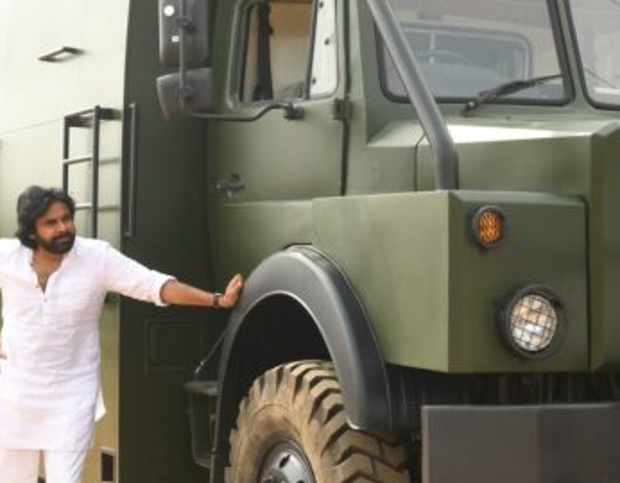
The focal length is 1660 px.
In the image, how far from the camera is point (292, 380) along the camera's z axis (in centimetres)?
585

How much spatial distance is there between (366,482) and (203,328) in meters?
1.74

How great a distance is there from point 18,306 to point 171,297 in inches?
24.0

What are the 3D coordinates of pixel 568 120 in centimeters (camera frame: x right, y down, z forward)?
(96, -45, 620)

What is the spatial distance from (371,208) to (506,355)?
2.47 feet

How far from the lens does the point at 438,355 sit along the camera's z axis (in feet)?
16.9

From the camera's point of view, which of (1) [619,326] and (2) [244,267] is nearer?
(1) [619,326]

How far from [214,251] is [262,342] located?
0.69 meters

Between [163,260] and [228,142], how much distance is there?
57 centimetres

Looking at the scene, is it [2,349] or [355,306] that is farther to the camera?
[2,349]

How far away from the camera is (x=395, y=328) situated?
5.42m

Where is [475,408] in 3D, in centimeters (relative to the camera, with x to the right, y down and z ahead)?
(51, 51, 511)

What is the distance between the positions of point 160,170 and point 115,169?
0.19m

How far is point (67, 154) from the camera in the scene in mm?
7502

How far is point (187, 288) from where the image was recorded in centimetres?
643

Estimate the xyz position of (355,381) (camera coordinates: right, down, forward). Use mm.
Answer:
(148, 457, 5409)

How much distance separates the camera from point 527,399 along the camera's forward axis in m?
5.66

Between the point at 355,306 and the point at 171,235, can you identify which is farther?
the point at 171,235

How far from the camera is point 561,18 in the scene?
6.55 m

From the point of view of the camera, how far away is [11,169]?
850 cm

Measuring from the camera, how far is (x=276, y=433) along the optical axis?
5.97m
